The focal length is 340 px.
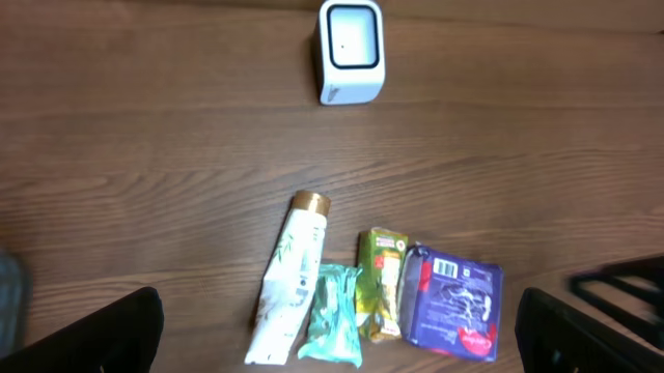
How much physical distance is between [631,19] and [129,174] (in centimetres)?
102.3

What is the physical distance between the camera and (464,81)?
0.584 meters

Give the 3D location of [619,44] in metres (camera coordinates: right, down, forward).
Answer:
(0.605, -0.304, 0.705)

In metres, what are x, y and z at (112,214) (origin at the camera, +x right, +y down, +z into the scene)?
(-0.270, 0.034, 0.408)

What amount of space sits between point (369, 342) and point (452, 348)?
10.5 centimetres

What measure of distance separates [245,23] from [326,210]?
31.4 cm

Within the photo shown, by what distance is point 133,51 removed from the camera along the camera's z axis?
458 mm

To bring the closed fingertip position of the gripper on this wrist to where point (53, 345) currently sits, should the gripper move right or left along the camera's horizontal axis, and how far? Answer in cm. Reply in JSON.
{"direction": "left", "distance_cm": 5.3}

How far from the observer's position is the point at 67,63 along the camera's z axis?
0.434 metres

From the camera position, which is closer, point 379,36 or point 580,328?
point 580,328

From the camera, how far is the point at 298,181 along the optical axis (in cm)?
47.3

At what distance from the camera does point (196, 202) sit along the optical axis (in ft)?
1.427

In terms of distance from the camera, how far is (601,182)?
1.998 ft

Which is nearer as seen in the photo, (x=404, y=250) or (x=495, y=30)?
(x=404, y=250)

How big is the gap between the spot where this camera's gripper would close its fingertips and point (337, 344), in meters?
0.347

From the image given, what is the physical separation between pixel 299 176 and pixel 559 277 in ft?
1.482

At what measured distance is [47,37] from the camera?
0.435 metres

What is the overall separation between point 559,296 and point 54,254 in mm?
709

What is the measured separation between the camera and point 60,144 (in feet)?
1.351

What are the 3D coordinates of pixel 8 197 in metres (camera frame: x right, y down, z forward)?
(-0.377, 0.011, 0.387)

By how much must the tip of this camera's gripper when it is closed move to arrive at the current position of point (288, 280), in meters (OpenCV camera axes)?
(-0.053, 0.079, 0.313)

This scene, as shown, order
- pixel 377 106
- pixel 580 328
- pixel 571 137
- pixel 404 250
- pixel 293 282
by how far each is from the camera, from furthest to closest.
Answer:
pixel 571 137 → pixel 377 106 → pixel 404 250 → pixel 293 282 → pixel 580 328

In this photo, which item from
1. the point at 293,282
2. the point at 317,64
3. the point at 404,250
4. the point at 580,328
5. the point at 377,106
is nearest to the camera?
the point at 580,328

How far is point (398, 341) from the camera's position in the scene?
1.505 ft

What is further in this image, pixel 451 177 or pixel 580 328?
pixel 451 177

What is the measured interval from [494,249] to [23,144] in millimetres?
656

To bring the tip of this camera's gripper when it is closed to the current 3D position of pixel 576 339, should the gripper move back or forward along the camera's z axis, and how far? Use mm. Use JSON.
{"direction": "back", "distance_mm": 27}
